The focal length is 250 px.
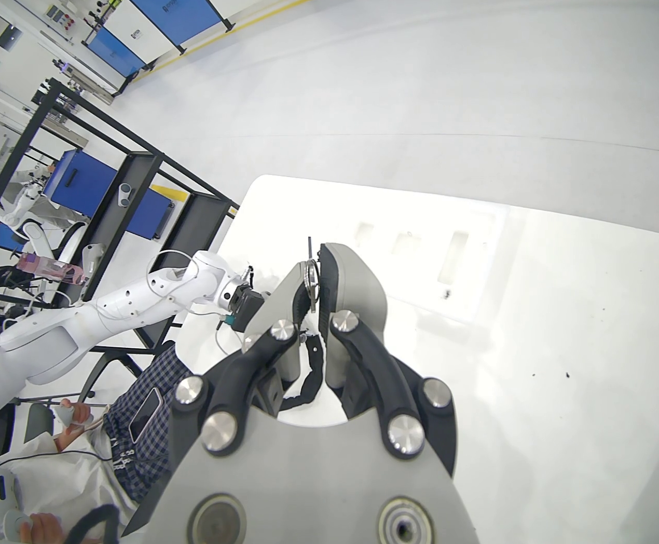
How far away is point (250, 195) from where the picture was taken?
75.1 centimetres

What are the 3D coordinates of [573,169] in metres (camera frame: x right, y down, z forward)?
(0.957, -0.398, 0.897)

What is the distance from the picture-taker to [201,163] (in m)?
2.152

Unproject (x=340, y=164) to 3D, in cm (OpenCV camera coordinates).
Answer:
(5.7, -62.8, 141.7)

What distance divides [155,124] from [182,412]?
13.777 ft

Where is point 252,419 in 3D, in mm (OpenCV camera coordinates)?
(-20, 37, 63)

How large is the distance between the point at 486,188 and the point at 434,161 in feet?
0.920

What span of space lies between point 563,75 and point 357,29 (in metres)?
1.490

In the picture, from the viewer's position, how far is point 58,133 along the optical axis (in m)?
3.716

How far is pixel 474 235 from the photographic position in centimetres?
41.4

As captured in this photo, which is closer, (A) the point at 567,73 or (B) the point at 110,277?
(A) the point at 567,73

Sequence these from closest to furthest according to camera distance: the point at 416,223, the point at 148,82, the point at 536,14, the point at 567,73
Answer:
the point at 416,223 → the point at 567,73 → the point at 536,14 → the point at 148,82

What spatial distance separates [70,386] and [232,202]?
8.557ft

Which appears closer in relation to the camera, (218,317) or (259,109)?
(218,317)

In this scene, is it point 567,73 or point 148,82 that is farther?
point 148,82

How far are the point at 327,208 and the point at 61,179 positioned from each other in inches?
81.57

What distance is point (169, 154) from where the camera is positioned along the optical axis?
8.206 ft

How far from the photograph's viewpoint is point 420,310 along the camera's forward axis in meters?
0.450

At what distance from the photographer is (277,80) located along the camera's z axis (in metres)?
1.991

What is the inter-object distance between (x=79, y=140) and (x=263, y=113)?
4.570 metres

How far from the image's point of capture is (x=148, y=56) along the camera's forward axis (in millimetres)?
3508

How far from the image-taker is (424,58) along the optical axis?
1371 mm

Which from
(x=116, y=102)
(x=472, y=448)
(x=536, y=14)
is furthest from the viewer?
(x=116, y=102)
